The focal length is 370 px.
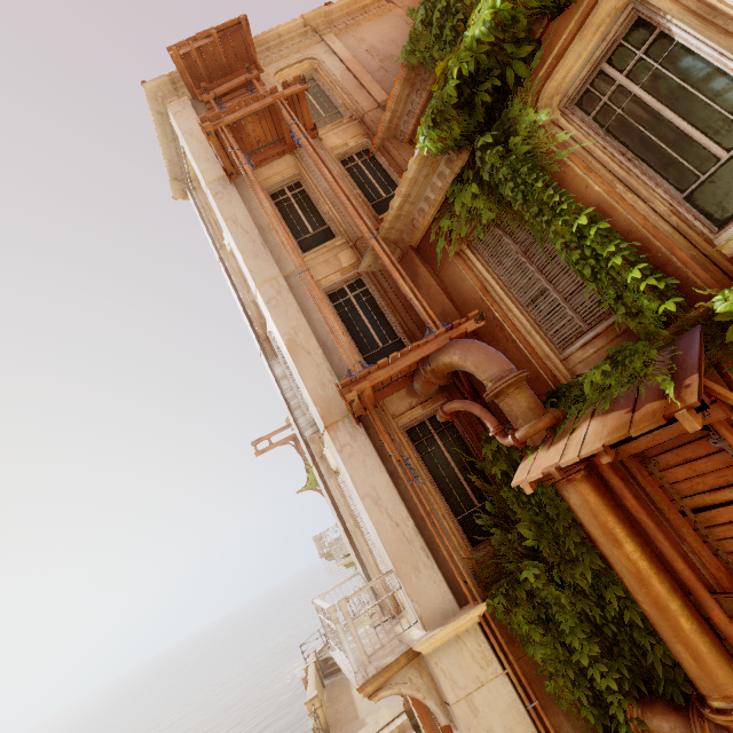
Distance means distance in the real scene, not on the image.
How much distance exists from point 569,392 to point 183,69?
13031 mm

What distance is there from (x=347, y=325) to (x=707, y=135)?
6.50 m

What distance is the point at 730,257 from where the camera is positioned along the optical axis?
13.0 ft

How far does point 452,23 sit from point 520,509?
9.67 m

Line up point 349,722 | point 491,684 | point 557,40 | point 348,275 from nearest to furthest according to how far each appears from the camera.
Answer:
1. point 557,40
2. point 491,684
3. point 348,275
4. point 349,722

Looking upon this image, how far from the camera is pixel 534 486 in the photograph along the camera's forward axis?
4648 mm

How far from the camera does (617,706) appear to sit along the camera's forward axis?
5.01 m

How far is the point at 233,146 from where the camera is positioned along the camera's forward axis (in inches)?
333

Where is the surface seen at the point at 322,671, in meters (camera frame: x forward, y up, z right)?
(19.94, -16.60, -2.40)

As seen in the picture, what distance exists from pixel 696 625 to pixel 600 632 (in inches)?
62.4

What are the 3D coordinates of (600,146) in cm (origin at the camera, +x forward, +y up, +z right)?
(473, 284, 302)

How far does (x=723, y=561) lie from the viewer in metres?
4.58

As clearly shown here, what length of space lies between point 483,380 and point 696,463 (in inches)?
107

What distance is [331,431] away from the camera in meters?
7.31

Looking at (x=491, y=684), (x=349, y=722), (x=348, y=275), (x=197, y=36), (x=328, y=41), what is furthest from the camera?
(x=349, y=722)

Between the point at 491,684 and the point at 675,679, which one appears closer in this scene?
the point at 675,679

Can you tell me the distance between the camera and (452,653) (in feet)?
18.9

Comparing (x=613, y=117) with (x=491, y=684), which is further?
(x=491, y=684)

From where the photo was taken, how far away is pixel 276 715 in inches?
1800

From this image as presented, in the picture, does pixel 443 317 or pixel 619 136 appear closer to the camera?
pixel 619 136

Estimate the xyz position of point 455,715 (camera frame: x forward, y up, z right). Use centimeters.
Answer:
(549, -522, 133)

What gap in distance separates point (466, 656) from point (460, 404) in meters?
3.95

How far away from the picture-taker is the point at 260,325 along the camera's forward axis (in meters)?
11.0
